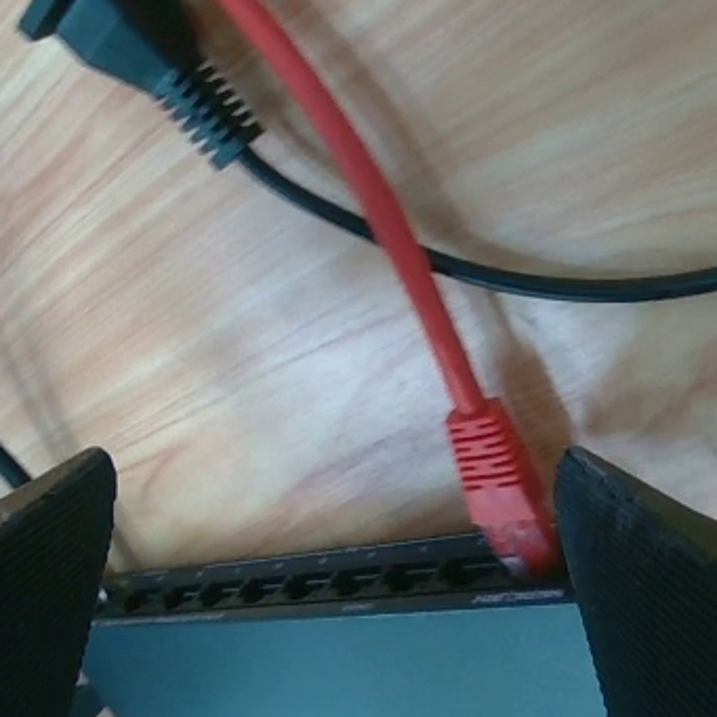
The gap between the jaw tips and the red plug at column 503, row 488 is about 0.031 m.
